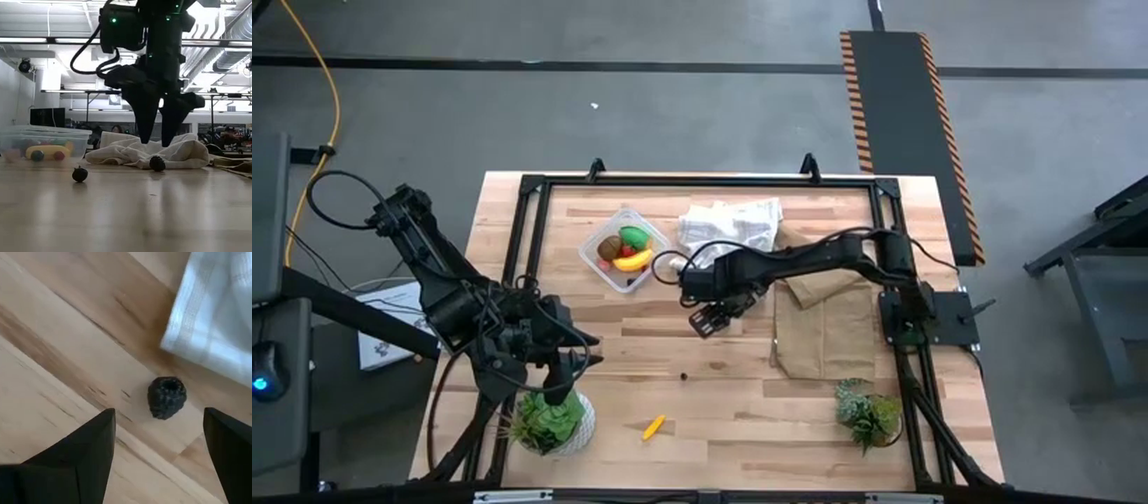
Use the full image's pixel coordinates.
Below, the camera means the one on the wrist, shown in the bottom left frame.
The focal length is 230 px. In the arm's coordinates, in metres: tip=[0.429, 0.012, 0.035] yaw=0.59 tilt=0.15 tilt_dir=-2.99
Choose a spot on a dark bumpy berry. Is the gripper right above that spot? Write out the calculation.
Dark bumpy berry: at (166, 397)
Spot straight below the gripper: (164, 401)
Error right in the image ≈ 0.002 m
Error up in the image ≈ 0.002 m
Image right, in the arm's axes = (cos(yaw), sin(yaw)) = (cos(0.59), sin(0.59)) = (0.831, 0.556)
Image up, in the arm's axes = (-sin(yaw), cos(yaw)) = (-0.556, 0.831)
Move = error right * image right + error up * image up = 0.002 * (0.831, 0.556) + 0.002 * (-0.556, 0.831) = (0.001, 0.003) m
Goal = tip + move = (0.429, 0.012) + (0.001, 0.003) = (0.430, 0.015) m
Distance to move = sqrt(0.001^2 + 0.003^2) = 0.003 m
Lined up (within 0.02 m)? 0.003 < 0.02, so yes
